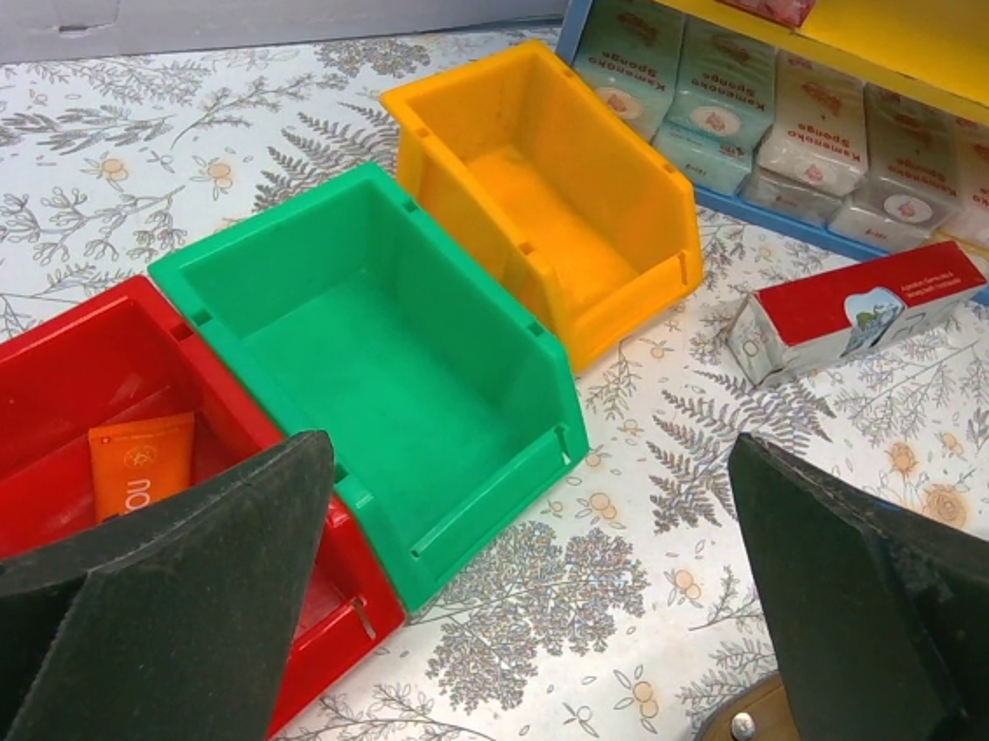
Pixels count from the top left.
the orange sachet distance (gripper tips)	9.6 inches.
TCP lateral offset to the yellow bin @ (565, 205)	Right: 0.7 inches.
remaining gripper advance to the yellow bin	11.8 inches.
